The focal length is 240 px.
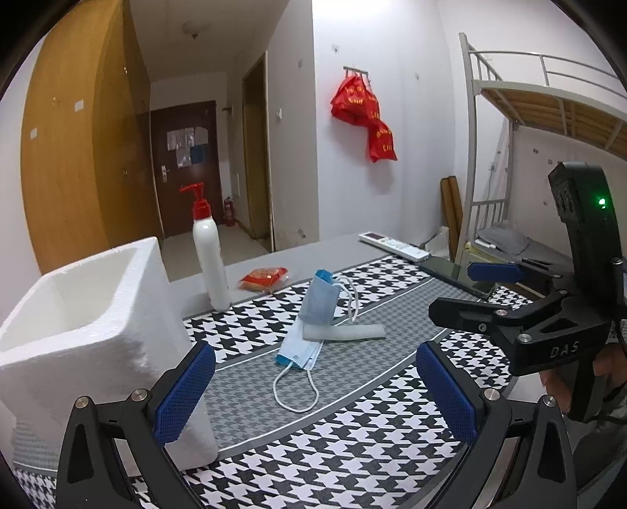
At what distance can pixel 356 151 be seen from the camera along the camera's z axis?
1.39 metres

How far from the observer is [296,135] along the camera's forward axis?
1.42 m

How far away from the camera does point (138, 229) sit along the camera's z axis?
1696 mm

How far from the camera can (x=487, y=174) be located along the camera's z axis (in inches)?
66.54

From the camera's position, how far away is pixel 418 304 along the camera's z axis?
1.191ft

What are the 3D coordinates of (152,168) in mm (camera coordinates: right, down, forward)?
(-2407, -1540, 2719)

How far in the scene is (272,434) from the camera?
188 mm

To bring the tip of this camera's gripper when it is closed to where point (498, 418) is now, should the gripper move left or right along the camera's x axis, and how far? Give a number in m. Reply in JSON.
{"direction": "right", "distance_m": 0.058}

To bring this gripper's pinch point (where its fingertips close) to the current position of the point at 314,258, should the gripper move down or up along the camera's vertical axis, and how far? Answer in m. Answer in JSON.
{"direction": "up", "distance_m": 0.066}

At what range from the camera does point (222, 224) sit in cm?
364.0

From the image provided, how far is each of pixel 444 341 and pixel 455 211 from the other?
223.7 centimetres

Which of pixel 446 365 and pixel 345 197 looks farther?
pixel 345 197

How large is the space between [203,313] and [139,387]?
0.914 feet

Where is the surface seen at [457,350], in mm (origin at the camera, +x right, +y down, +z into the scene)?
(187, 102, 265)

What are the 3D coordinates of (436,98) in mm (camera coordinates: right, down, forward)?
(1091, -1562, 1539)

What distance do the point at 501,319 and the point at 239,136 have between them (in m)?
3.18

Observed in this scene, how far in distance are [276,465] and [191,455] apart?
0.07m

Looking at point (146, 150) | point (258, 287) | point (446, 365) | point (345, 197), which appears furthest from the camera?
point (146, 150)

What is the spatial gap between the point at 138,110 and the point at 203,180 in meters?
1.62

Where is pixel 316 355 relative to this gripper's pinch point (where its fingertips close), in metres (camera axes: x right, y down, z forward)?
(0.002, 0.065, 0.149)

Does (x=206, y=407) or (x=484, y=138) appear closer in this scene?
(x=206, y=407)

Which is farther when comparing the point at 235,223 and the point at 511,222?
the point at 235,223

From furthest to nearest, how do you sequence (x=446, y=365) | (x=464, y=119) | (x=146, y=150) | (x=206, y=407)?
(x=146, y=150), (x=464, y=119), (x=206, y=407), (x=446, y=365)

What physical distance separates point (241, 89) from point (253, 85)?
16.6cm

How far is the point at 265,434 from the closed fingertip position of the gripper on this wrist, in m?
0.14

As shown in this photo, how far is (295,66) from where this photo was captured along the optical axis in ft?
3.85

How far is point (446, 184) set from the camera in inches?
76.93
